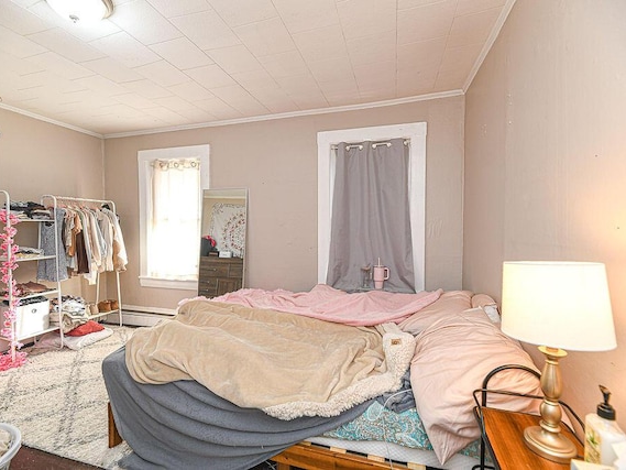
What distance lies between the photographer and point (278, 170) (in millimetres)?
3384

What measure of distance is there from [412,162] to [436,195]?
40 centimetres

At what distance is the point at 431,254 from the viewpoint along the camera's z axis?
2.93 m

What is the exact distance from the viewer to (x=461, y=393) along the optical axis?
1.14m

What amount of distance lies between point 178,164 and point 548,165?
12.3 feet

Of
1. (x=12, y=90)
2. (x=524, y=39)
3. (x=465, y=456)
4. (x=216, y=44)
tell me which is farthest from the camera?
(x=12, y=90)

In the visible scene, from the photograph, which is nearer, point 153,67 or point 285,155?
point 153,67

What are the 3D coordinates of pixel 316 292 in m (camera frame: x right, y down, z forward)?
(0.03, 0.53, 2.81)

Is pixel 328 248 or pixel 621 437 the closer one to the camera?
pixel 621 437

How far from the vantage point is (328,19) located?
179 cm

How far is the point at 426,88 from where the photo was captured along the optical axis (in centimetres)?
274

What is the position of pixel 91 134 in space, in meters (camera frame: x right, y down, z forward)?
(-2.91, -1.32, 3.94)

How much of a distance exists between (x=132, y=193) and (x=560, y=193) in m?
4.39

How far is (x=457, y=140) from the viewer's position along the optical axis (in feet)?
9.31

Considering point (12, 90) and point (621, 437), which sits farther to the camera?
point (12, 90)

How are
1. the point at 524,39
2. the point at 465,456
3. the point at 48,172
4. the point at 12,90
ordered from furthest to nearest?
the point at 48,172, the point at 12,90, the point at 524,39, the point at 465,456

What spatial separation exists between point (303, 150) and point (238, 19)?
158 cm

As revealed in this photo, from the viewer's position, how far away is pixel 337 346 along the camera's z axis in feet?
5.86

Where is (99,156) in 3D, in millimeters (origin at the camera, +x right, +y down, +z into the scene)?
(-2890, -1058, 4056)

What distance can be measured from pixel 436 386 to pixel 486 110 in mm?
1876

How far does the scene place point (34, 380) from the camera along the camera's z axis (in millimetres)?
2486

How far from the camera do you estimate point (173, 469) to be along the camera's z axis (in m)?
1.48

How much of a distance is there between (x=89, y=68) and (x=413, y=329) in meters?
3.07
